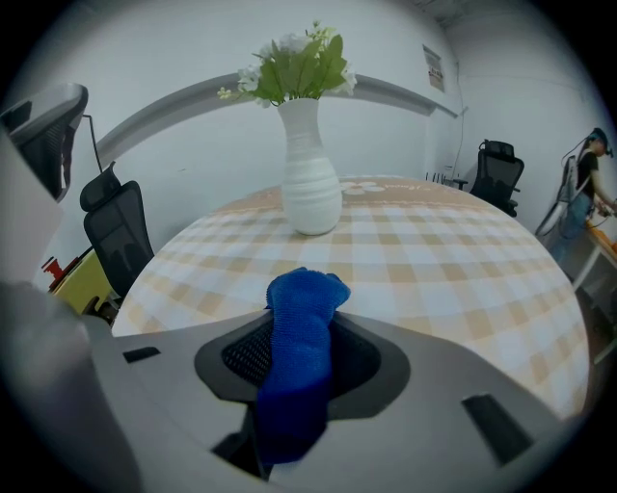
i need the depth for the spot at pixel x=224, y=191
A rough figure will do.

97 cm

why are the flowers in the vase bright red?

They aren't red, they're mostly white.

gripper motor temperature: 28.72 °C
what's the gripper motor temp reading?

The gripper motor temperature reads 28.72 °C.

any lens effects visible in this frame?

Yes, there's strong fisheye distortion with dark corners.

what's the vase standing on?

The vase is on a round table covered with a checkered tablecloth.

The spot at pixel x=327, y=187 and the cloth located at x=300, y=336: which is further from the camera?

The spot at pixel x=327, y=187

